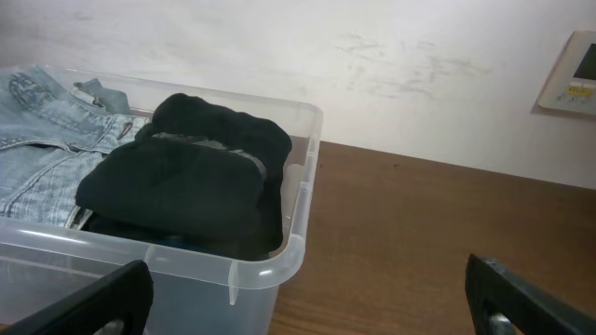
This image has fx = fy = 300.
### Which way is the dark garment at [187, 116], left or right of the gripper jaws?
left

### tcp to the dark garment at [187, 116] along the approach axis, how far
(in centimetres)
18.5 cm

